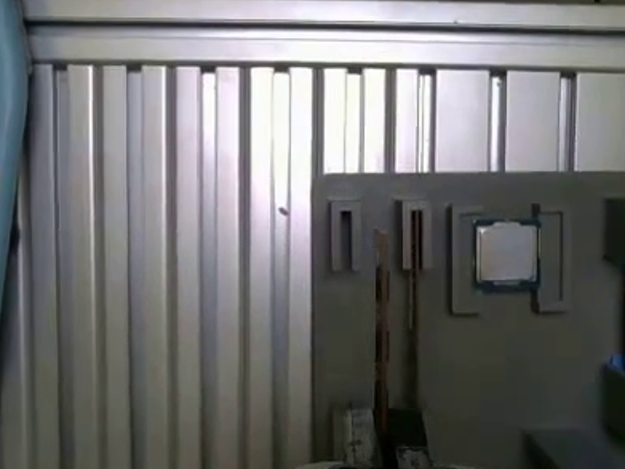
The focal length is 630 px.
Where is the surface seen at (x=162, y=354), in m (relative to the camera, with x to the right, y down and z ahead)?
(-0.083, 0.066, 0.350)

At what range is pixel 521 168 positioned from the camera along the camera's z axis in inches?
13.57

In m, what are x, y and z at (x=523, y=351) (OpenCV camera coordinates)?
(0.116, 0.064, 0.345)

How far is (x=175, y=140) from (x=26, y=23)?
0.331ft

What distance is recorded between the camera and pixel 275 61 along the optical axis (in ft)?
1.120

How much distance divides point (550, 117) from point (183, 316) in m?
0.230

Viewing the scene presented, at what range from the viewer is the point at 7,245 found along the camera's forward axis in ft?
1.053

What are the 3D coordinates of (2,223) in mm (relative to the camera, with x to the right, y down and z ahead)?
(-154, -6, 316)

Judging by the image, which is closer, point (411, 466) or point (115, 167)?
point (411, 466)

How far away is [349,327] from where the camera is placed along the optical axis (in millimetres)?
345

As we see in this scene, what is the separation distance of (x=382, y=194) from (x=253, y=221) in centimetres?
7.2

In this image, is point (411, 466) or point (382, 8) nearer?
point (411, 466)

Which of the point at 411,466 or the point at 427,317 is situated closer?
the point at 411,466

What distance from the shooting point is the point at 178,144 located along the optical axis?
34.4 cm

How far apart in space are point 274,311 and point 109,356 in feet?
0.307

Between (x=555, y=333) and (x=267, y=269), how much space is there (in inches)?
6.39

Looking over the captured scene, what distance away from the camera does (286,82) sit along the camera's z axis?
0.344 metres

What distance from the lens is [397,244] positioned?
0.338 metres

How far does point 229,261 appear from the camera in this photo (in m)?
0.347

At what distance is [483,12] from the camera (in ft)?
1.114

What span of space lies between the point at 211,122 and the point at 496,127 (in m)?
0.156
